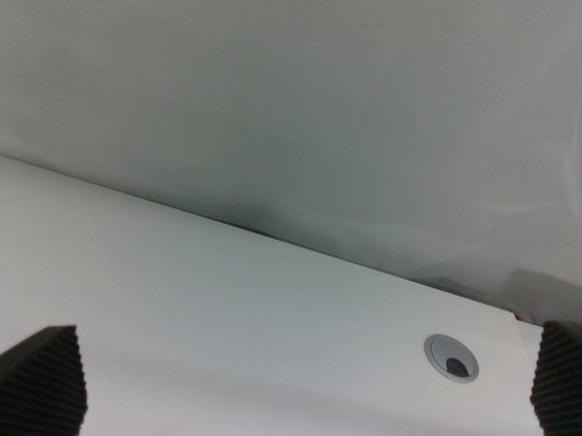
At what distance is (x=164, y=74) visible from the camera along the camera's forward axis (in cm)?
51.0

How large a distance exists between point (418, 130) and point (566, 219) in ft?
0.738

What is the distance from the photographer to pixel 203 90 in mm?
522

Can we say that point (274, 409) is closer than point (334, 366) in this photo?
Yes

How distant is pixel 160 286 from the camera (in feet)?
1.609

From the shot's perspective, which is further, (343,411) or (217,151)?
(217,151)

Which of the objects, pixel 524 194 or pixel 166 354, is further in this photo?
pixel 524 194

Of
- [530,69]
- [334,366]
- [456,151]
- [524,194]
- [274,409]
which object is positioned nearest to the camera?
[274,409]

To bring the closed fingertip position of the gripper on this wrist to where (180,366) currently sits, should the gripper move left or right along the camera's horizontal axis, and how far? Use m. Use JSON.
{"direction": "left", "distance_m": 0.091}

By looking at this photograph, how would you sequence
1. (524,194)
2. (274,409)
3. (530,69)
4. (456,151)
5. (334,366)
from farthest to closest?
(524,194) → (456,151) → (530,69) → (334,366) → (274,409)

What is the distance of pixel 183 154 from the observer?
0.565 m

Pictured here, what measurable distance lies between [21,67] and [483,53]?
424mm

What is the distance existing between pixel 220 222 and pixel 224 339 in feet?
0.612

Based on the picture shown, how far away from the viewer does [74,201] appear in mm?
539

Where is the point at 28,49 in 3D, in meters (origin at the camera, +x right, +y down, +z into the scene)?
(-0.237, -0.153, 0.494)

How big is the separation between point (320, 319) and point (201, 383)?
0.150m

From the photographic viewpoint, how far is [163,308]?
470 mm

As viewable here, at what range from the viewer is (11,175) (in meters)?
0.536

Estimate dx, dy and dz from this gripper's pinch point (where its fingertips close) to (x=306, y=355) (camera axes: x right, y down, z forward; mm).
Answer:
(9, 88, 363)

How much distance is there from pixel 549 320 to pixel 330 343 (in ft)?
1.255

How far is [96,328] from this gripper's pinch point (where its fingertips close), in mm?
349

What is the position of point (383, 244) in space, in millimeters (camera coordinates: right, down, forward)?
(109, 31, 645)

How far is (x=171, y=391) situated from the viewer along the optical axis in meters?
0.403

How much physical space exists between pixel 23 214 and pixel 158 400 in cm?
22.7

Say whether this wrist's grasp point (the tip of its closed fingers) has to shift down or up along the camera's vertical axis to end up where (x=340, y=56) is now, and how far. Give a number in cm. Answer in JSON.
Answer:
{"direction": "up", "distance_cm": 18.0}

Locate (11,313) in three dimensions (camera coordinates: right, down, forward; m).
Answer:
(-0.211, 0.072, 0.410)

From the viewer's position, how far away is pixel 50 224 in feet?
1.643
